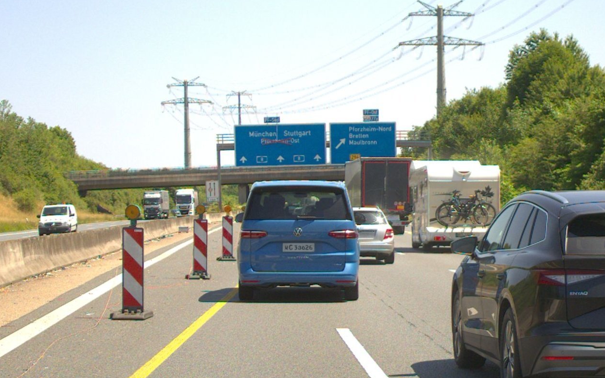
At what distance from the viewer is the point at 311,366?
15319 millimetres

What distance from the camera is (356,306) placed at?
24602mm

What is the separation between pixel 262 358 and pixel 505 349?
12.5ft

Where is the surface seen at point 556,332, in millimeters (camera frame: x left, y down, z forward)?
(-1740, 976, 11239)

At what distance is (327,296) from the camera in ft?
87.6

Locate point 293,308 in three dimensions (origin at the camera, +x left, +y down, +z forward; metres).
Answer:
(0.14, 1.71, 23.70)

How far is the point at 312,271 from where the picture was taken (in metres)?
24.7

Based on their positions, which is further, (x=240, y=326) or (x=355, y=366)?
(x=240, y=326)

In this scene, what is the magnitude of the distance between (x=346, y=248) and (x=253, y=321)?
3680 mm

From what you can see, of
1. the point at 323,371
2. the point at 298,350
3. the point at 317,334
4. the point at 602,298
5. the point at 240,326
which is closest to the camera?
the point at 602,298

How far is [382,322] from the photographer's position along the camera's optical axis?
21.2 metres

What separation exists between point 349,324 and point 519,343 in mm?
8401

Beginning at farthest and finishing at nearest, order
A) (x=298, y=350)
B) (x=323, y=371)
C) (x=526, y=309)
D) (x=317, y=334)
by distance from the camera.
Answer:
(x=317, y=334), (x=298, y=350), (x=323, y=371), (x=526, y=309)

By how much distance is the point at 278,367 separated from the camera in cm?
1538

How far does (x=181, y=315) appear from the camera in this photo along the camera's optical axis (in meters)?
22.0

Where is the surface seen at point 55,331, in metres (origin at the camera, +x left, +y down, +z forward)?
(2.89, 1.66, 19.29)

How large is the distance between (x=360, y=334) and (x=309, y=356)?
8.68 ft

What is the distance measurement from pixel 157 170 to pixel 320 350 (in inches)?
213

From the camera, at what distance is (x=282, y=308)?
77.5 ft

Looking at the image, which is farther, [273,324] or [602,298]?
[273,324]

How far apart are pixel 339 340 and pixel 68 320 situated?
14.5 ft

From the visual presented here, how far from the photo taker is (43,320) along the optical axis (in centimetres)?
2097
